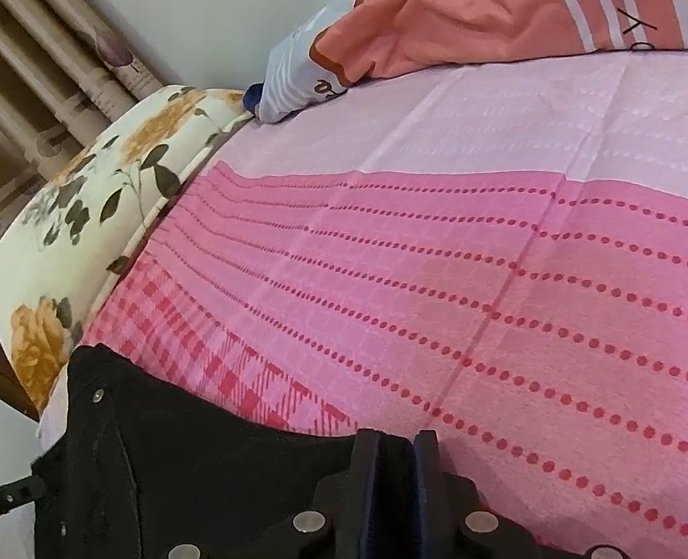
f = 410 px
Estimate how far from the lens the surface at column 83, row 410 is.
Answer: 21.9cm
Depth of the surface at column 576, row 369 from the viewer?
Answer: 10.2cm
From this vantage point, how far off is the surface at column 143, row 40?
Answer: 82.9cm
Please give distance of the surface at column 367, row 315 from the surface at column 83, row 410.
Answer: 20.0cm
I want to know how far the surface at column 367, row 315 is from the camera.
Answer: 17.1cm
